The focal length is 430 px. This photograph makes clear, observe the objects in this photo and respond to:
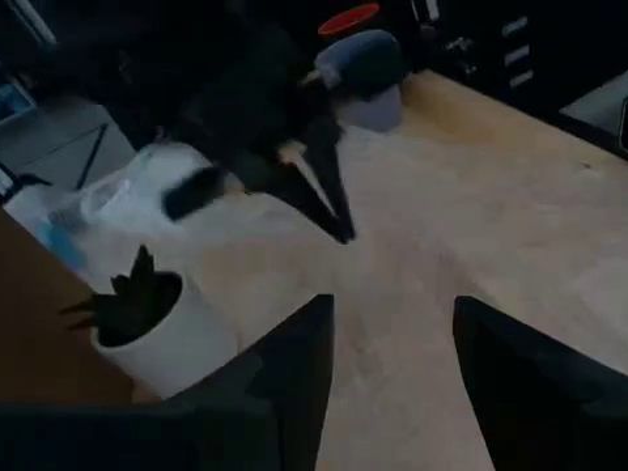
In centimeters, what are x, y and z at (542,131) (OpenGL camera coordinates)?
(21.8, 9.9, -38.5)

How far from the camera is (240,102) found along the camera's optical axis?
222 mm

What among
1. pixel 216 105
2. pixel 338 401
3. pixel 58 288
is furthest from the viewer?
pixel 58 288

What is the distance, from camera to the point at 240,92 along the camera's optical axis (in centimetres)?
22.0

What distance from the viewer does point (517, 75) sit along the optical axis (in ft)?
2.25

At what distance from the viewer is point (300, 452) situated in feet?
0.23

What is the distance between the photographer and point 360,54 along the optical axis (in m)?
0.26

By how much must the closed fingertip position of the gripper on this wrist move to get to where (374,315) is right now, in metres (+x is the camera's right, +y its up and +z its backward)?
(0.025, -0.039, -0.198)

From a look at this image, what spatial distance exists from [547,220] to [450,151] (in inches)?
5.81

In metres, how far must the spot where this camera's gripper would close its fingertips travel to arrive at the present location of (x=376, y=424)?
0.17

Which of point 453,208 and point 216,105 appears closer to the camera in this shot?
point 216,105

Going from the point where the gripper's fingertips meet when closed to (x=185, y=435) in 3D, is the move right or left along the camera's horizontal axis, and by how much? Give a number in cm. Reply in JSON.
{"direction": "left", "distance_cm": 3.1}

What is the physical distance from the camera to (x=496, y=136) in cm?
40.9

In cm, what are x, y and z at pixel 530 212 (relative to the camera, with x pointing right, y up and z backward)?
(16.9, 1.8, -31.6)

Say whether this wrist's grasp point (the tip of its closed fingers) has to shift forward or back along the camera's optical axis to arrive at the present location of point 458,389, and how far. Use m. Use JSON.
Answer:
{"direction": "forward", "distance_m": 0.131}

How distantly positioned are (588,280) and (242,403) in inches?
10.57

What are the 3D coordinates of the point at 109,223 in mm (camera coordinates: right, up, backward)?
(-257, 16, -559)

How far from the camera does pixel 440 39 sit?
2.122 feet

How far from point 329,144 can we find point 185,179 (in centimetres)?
9.9

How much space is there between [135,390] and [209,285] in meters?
0.11

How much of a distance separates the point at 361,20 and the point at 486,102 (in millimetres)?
184

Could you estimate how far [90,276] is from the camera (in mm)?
537

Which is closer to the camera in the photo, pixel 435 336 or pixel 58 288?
pixel 435 336

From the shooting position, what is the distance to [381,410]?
0.822ft

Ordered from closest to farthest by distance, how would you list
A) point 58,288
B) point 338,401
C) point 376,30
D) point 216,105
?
point 216,105
point 338,401
point 58,288
point 376,30

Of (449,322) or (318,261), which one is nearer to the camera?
(449,322)

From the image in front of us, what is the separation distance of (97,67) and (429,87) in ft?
1.46
